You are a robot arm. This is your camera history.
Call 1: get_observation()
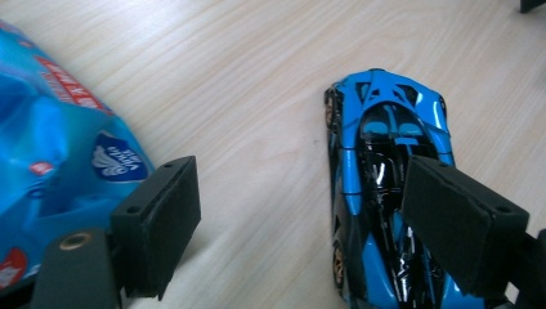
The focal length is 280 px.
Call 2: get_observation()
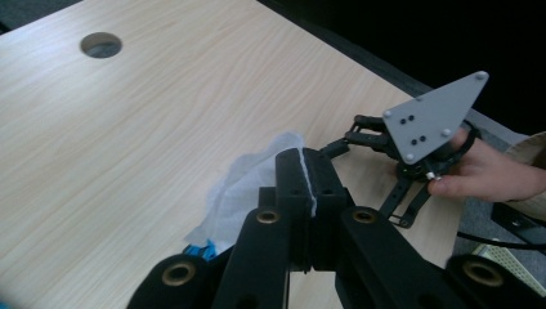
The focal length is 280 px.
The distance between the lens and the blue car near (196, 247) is 256 millimeters.
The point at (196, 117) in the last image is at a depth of 344 millimeters.
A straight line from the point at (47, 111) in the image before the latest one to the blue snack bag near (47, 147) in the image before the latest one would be 22 millimeters long.
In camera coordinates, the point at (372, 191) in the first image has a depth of 136 millimeters.
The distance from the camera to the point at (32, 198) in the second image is 261 millimeters.
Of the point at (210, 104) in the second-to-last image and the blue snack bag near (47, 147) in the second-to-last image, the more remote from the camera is the point at (210, 104) in the second-to-last image.
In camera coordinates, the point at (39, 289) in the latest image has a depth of 231 millimeters.
